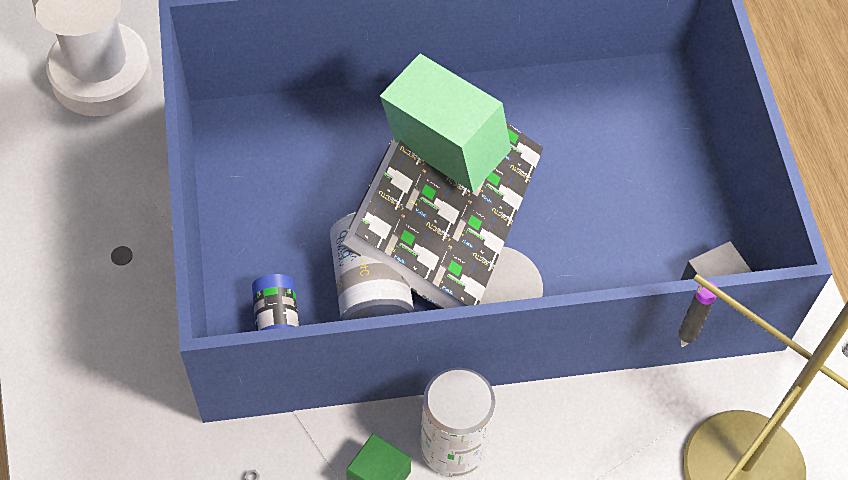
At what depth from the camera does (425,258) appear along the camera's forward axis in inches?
53.05

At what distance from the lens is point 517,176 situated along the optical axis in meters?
1.435

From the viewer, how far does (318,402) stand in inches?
52.72

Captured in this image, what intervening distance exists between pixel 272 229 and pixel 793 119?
4.873ft

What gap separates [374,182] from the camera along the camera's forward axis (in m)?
1.378

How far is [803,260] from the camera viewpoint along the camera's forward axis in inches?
50.67

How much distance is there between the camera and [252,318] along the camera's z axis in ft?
4.582

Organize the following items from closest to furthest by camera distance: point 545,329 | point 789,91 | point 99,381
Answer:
point 545,329, point 99,381, point 789,91

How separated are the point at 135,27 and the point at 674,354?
2.386 feet

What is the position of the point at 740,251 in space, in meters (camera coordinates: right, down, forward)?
(0.340, 0.012, 1.450)

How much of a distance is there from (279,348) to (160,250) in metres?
0.279

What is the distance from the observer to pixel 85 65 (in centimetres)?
147.1

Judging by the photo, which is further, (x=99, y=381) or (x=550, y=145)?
(x=550, y=145)

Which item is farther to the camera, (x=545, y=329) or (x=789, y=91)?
(x=789, y=91)

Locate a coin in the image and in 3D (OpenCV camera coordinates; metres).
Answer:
(121,255), at (-0.320, 0.016, 1.430)

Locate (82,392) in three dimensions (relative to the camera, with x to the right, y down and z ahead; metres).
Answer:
(-0.343, 0.153, 1.355)

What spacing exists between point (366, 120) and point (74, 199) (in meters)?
0.332

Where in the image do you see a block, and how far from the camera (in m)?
(447, 122), 1.295 m

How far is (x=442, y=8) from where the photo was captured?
4.752ft
